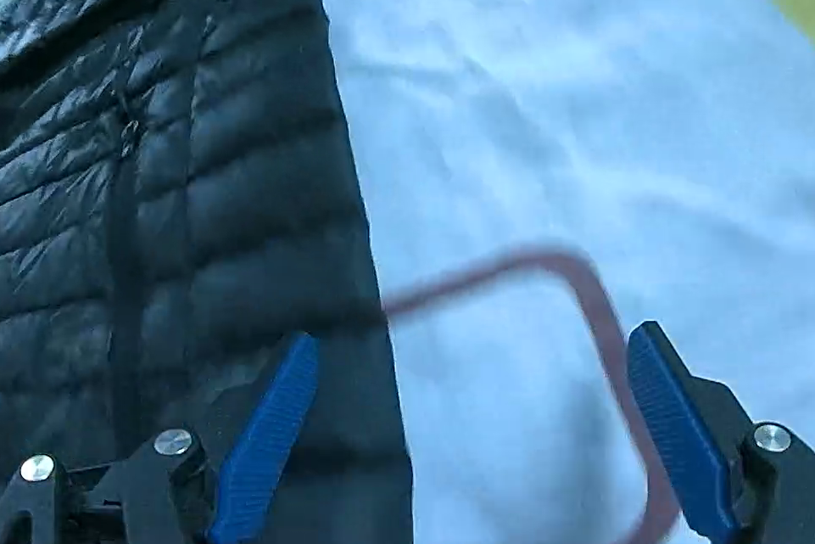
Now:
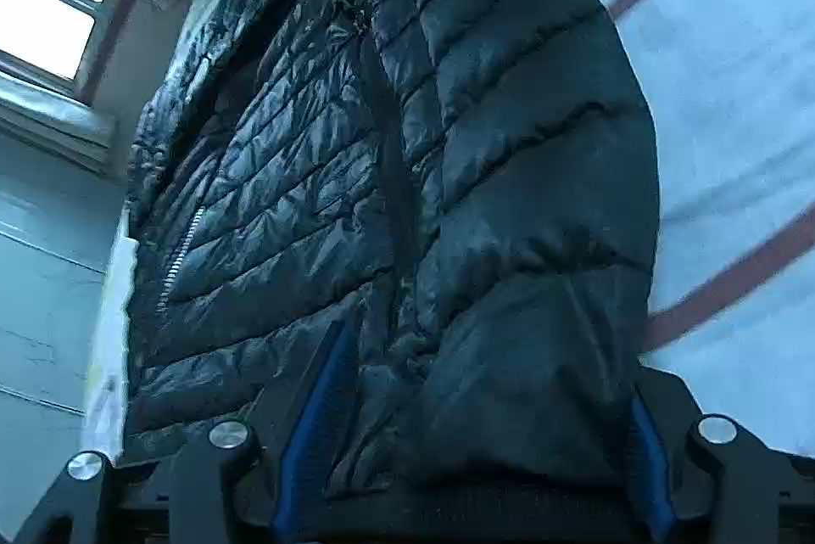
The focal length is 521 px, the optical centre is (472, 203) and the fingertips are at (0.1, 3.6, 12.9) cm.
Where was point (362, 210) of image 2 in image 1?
[87, 402]
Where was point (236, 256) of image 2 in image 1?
out of view
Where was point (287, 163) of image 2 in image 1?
[20, 275]
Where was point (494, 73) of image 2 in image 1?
[255, 332]
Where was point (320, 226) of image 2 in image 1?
[43, 391]
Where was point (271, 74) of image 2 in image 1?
[31, 128]
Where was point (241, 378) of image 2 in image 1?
out of view
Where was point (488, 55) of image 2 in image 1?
[251, 305]
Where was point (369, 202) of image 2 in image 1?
[95, 396]
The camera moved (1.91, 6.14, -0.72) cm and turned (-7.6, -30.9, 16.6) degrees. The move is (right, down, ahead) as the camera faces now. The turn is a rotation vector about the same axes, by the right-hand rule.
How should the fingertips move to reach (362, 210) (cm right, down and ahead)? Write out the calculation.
In image 1: (87, 402)
Lens distortion: too large to triangulate
Estimated depth ≈ 17.6 cm
Right of the camera = (x - centre x) × depth / focal length = (362 - 472) × 17.6 / 521 = -3.7 cm
Down from the camera = (y - centre y) × depth / focal length = (210 - 203) × 17.6 / 521 = 0.2 cm
Offset = (right, down, depth) - fingertips = (-3.7, 0.2, 17.6) - (0.1, 3.6, 12.9) = (-3.8, -3.4, 4.7) cm
Is that point where the fingertips would close? no
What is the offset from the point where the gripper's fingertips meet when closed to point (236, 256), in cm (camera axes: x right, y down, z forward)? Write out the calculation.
In image 1: out of view, so can't triangulate
Estimated depth ≈ 21.9 cm
Right of the camera ≈ -10.8 cm
Down from the camera ≈ 2.4 cm
Offset = (right, down, depth) - fingertips = (-10.8, 2.4, 21.9) - (0.1, 3.6, 12.9) = (-10.9, -1.2, 9.0) cm
Is that point where the fingertips would close? no
